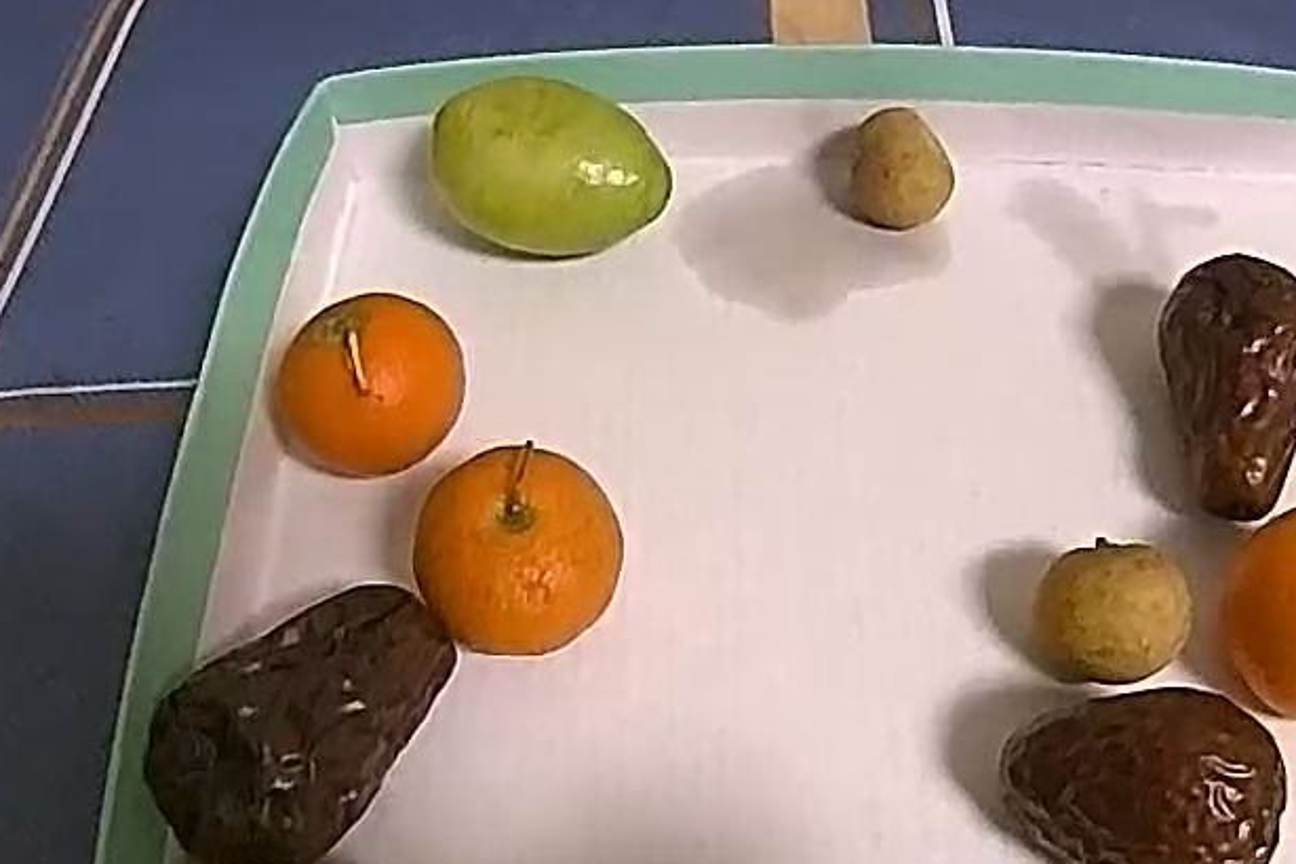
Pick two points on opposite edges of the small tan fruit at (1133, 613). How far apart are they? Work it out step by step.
True size: about 2.7 cm
Opposite edges: (1033, 613), (1191, 613)
Size in the image = 1191 - 1033 = 158 px
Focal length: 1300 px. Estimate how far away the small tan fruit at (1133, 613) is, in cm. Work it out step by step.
Depth = focal length * true size / size in the image = 1300 * 2.7 / 158 = 22.2 cm
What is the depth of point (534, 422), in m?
0.253
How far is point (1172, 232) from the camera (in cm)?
28.1
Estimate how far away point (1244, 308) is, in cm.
23.0
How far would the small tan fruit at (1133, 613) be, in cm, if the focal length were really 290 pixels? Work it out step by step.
Depth = focal length * true size / size in the image = 290 * 2.7 / 158 = 5.0 cm
